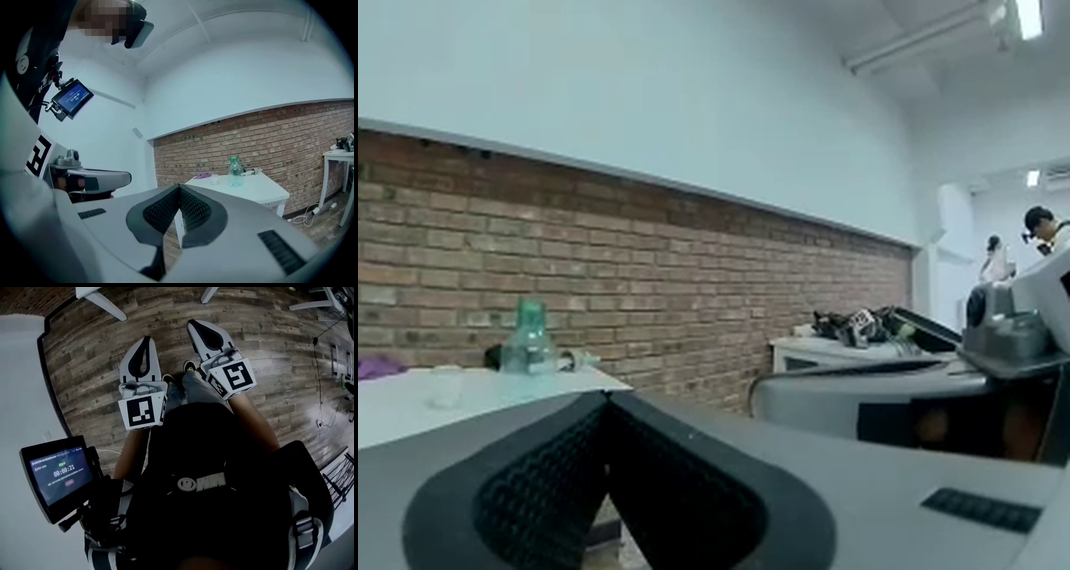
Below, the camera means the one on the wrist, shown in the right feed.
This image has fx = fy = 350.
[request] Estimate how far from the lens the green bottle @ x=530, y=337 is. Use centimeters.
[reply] 70.7 cm
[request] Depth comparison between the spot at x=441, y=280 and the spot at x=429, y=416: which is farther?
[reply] The spot at x=441, y=280
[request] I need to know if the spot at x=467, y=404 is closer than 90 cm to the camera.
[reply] Yes
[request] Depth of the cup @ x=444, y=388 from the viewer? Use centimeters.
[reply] 57.5 cm
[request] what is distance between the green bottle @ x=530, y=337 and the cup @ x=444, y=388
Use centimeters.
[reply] 21.4 cm
